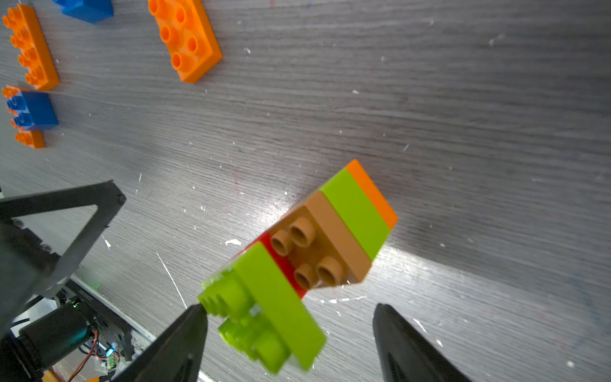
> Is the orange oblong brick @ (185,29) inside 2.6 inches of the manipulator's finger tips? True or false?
False.
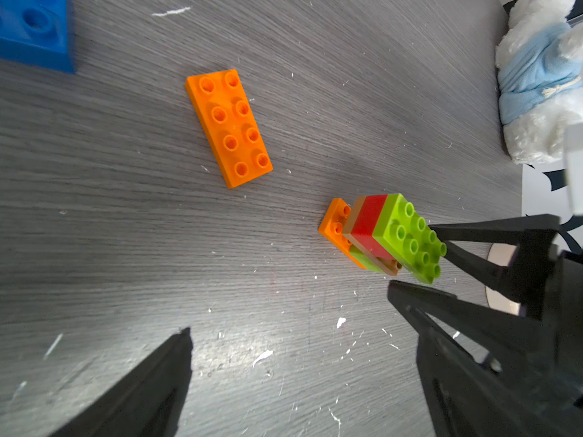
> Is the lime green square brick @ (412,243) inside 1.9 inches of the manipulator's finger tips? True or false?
False.
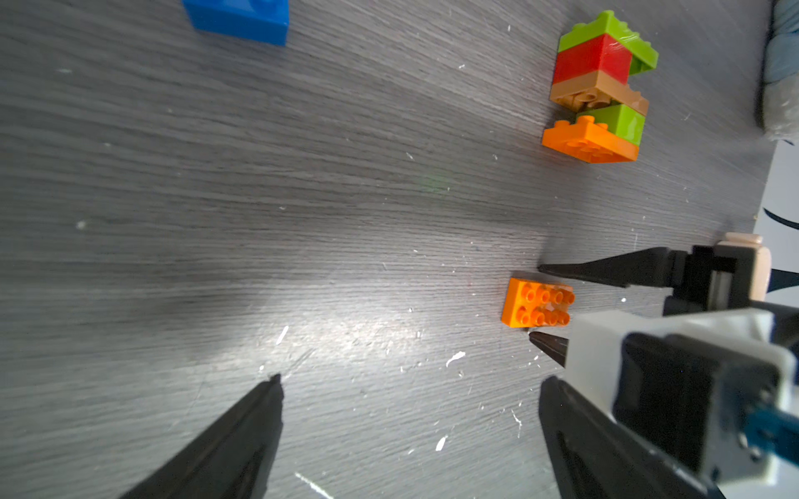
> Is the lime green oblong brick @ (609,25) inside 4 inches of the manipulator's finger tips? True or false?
False.
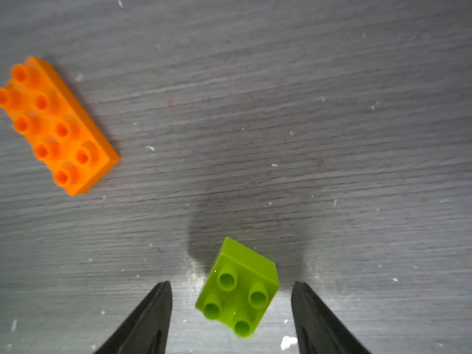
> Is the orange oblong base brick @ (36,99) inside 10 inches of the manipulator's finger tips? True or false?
True.
